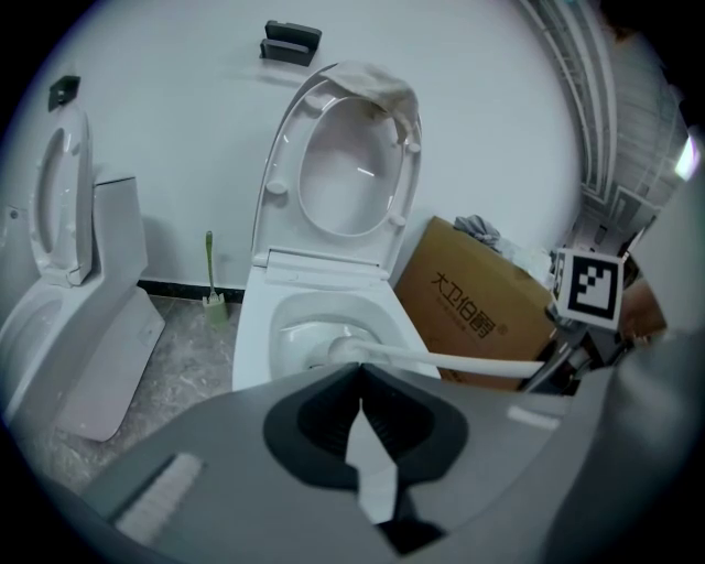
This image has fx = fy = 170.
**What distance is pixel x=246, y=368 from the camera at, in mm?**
187 mm

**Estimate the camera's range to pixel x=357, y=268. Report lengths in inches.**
17.9 in

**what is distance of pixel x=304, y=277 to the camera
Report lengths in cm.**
37.6 cm

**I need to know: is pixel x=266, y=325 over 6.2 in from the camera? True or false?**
true

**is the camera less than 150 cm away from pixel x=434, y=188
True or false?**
true

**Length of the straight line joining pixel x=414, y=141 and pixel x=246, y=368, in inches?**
22.5 in

